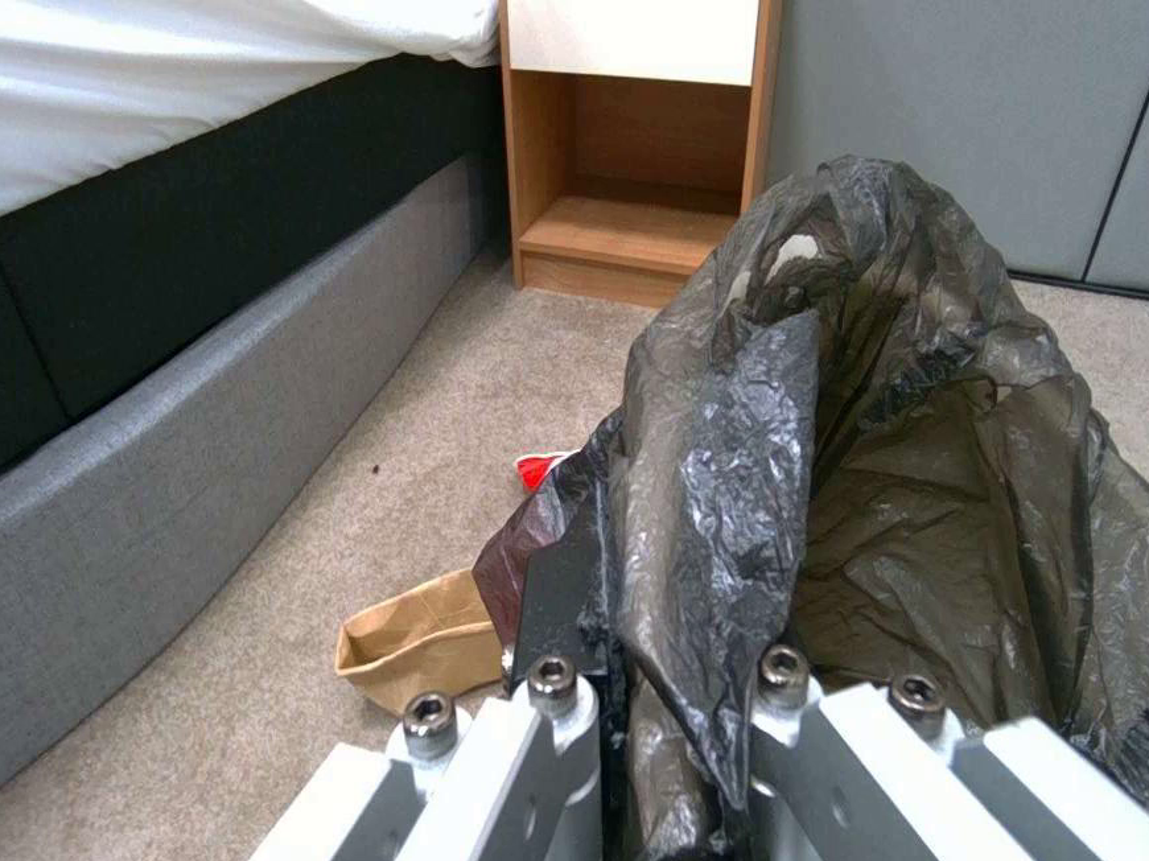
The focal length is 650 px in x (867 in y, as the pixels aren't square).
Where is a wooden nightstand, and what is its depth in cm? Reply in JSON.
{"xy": [637, 103], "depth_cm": 123.4}
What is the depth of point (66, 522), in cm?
52.8
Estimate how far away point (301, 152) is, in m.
0.675
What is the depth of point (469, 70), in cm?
98.9
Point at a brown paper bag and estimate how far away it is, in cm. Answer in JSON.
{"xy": [429, 638], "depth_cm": 55.1}
